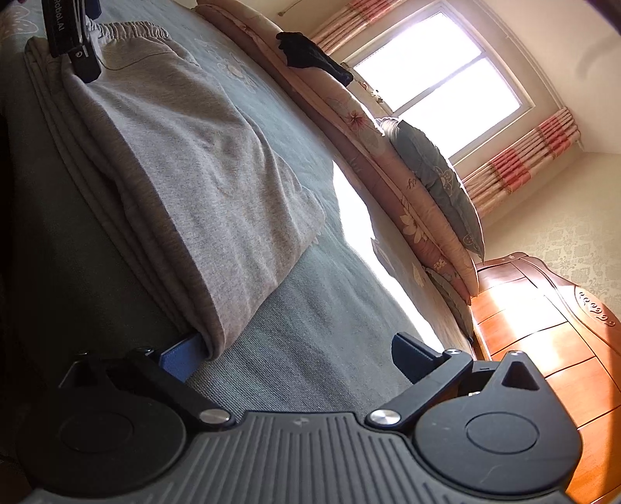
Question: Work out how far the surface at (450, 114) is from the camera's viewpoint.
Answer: 227.3 centimeters

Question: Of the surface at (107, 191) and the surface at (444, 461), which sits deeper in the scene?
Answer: the surface at (107, 191)

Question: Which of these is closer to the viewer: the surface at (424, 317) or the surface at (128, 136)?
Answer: the surface at (128, 136)

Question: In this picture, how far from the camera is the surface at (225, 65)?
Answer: 58.2 centimeters

